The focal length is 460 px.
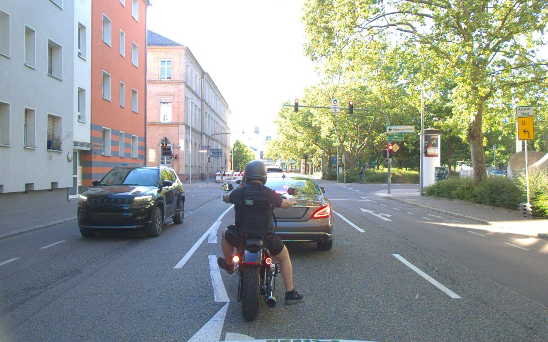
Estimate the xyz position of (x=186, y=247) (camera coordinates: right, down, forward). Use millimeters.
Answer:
(-1821, 1506, 9130)

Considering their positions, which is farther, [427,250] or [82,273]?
[427,250]

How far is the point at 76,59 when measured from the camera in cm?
2015

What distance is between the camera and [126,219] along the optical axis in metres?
10.6

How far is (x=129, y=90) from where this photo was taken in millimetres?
27564

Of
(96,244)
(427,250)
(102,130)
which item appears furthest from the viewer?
(102,130)

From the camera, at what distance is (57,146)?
59.8ft

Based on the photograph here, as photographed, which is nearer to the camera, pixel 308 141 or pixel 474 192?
pixel 474 192

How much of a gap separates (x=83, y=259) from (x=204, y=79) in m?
54.4

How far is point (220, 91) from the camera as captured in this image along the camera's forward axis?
75.1m

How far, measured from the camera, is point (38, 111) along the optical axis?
1667 cm

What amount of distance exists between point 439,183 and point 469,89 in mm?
6638

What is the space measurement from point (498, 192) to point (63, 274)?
1613 centimetres

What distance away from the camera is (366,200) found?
2415cm

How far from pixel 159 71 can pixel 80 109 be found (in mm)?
28106

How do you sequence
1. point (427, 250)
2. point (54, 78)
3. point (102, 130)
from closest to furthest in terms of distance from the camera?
point (427, 250) < point (54, 78) < point (102, 130)

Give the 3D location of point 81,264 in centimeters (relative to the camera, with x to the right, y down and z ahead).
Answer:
(-330, 155, 773)

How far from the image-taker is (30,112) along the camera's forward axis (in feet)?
54.2

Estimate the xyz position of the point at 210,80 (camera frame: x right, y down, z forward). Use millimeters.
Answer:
(-9513, -11733, 64385)

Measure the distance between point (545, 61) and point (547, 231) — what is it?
482 inches

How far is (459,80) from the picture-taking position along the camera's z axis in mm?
16931

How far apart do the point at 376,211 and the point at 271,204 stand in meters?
13.6

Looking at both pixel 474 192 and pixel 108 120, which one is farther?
pixel 108 120
